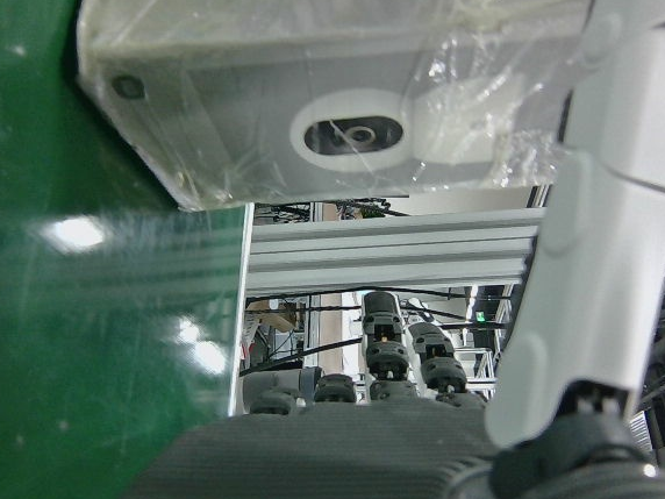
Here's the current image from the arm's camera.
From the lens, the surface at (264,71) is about 15.6 cm away.
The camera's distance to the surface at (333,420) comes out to 10.2 cm.
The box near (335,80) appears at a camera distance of 15.9 cm.
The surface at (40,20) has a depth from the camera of 14.4 cm.
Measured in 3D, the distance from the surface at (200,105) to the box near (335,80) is 4.3 cm.
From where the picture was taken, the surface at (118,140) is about 18.6 cm away.
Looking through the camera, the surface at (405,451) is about 8.9 cm away.
